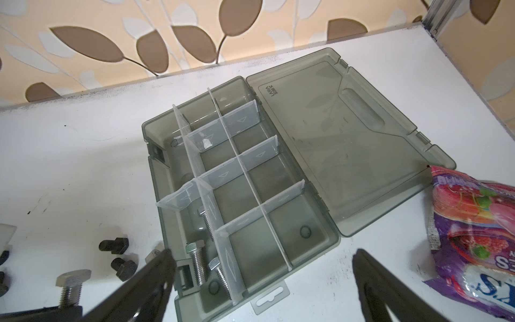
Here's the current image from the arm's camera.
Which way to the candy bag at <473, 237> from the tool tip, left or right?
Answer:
That's right.
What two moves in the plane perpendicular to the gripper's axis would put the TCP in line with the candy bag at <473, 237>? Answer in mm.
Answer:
In the gripper's own frame, pointing the fingers straight at the candy bag at <473, 237> calls for a shift of 237 mm to the right and 79 mm down.
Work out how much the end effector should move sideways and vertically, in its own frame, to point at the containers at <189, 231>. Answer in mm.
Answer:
It's 111 mm to the left and 132 mm down.
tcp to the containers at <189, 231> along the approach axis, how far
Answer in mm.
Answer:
About 137 mm, forward only.
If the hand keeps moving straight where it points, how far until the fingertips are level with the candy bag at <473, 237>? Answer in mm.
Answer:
78 mm more.
